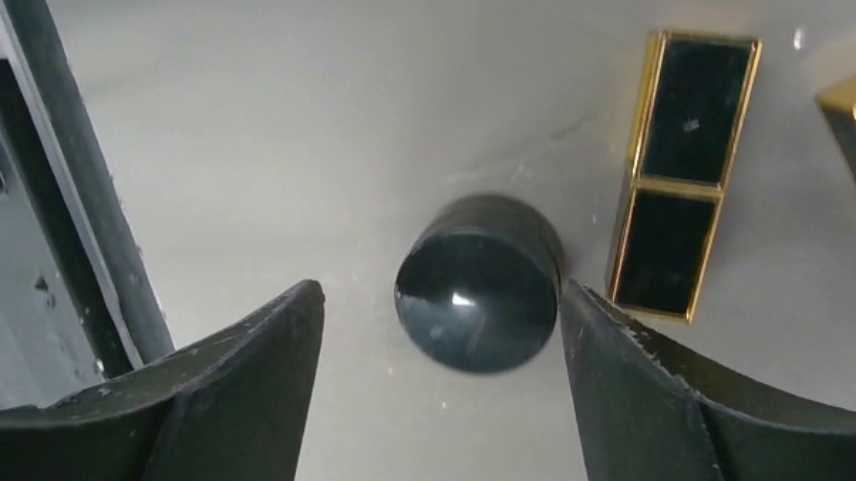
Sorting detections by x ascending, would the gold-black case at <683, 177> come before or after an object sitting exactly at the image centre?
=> after
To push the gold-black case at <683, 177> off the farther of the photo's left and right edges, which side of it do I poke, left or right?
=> right
